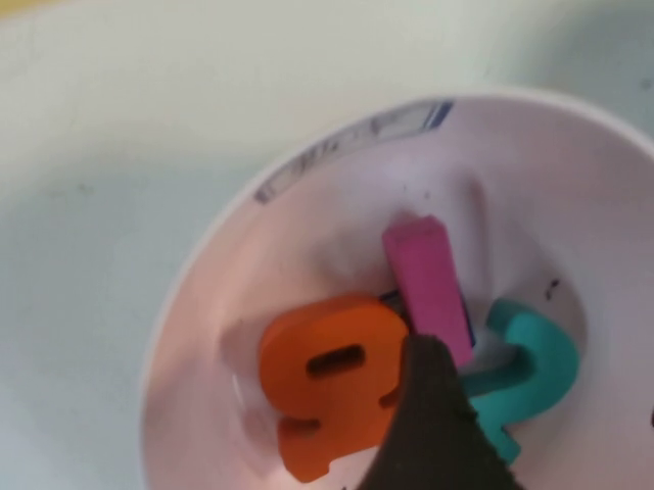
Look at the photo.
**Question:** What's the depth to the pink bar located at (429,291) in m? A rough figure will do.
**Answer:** approximately 0.15 metres

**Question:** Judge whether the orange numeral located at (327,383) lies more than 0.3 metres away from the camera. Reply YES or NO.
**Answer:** NO

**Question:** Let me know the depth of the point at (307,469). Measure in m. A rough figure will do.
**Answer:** approximately 0.15 metres

